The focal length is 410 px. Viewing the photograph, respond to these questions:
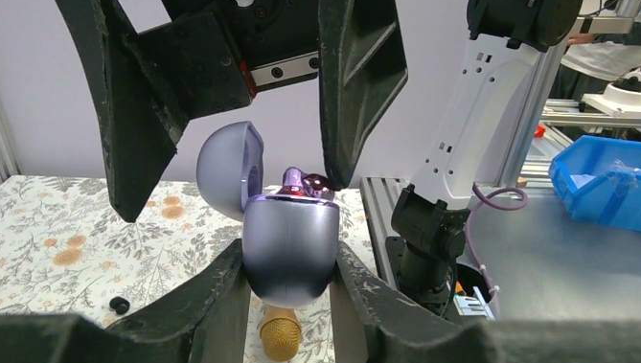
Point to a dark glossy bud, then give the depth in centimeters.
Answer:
[314, 185], 11.7 centimeters

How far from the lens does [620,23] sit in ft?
2.906

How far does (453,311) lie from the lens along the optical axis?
554mm

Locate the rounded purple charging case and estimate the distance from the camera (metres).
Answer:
(289, 250), 0.105 metres

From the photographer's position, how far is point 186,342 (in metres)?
0.064

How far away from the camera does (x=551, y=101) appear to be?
4.458 ft

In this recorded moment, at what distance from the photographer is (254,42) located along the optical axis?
20.4cm

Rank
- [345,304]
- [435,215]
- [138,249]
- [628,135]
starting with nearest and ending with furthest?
[345,304] → [435,215] → [138,249] → [628,135]

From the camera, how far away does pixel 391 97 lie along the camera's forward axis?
17.5cm

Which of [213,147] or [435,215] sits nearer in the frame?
[213,147]

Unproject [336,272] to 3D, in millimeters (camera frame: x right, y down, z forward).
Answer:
(5, 27, 120)

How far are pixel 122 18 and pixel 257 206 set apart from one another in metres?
0.127

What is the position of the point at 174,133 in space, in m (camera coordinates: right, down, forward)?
(-0.073, -0.024, 0.203)

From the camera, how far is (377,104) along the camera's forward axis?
0.169m

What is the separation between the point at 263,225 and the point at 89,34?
0.126 meters

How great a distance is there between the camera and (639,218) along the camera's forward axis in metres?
0.743

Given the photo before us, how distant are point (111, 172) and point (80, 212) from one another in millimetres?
643

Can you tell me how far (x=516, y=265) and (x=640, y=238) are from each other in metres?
0.270

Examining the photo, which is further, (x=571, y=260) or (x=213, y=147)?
(x=571, y=260)
